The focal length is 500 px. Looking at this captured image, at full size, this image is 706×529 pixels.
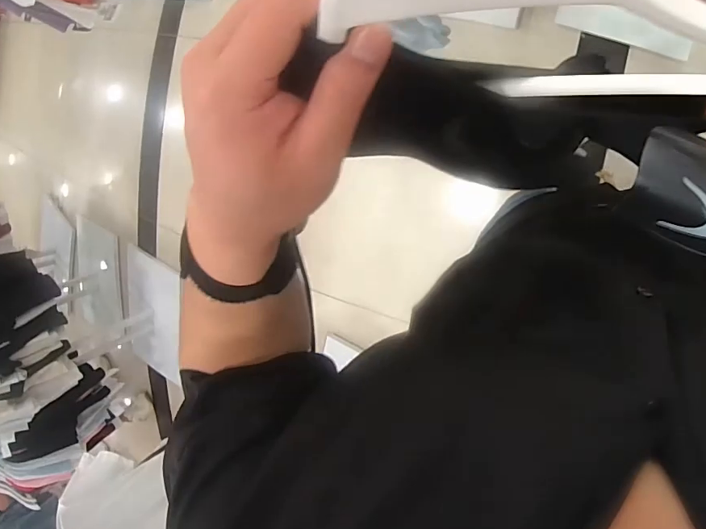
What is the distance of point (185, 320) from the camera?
0.344m

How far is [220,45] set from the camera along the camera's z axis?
173 mm

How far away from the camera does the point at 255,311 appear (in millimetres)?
315

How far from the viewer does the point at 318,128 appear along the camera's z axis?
0.610 ft

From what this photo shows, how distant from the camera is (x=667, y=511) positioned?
0.152m
